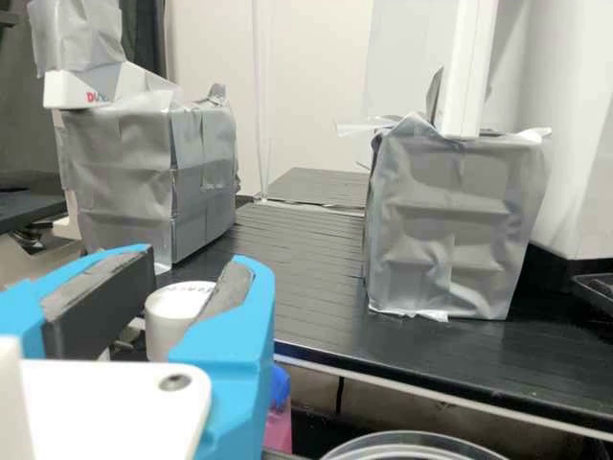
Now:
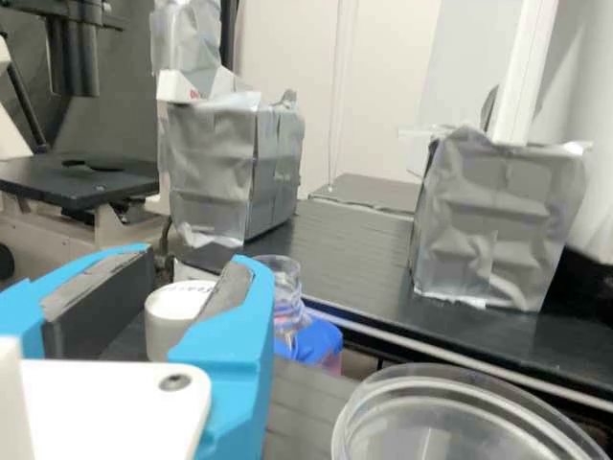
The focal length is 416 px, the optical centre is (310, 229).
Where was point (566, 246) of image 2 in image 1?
[529, 243]
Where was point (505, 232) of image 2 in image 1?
[462, 235]
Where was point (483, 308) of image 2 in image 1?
[445, 320]
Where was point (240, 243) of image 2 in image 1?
[168, 269]
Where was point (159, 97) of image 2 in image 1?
[46, 103]
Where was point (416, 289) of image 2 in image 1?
[371, 306]
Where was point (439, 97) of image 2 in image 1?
[382, 82]
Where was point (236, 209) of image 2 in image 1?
[158, 229]
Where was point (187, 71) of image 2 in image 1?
[79, 70]
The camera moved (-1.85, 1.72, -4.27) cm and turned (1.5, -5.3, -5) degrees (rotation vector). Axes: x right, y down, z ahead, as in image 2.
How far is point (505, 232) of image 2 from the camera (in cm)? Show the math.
Match in image 1: (462, 235)
Lens distortion: small
With the camera's turn undone = (462, 235) rotated by (-1.5, 5.3, 5) degrees = (506, 262)
Parallax in y = 262 - 232 = 30 px
Pixels from centre = 262 - 229 = 33 px
Depth = (focal length * move down - pixels from centre * move ahead) / parallax = (416 * 1.72 - 33 * (-4.27)) / 30 = (715.52 - (-140.91)) / 30 = 856.43 / 30 = 28.5 cm
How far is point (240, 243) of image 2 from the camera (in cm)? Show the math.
Match in image 1: (168, 269)
Lens distortion: small
With the camera's turn undone = (168, 269) rotated by (-1.5, 5.3, 5) degrees = (206, 268)
Parallax in x = 206 - 240 = -34 px
Pixels from centre = 206 - 310 = -104 px
Depth = (focal length * move right - pixels from centre * move ahead) / parallax = (416 * (-1.85) - (-104) * (-4.27)) / (-34) = (-769.6 - 444.08) / (-34) = -1213.68 / (-34) = 35.7 cm
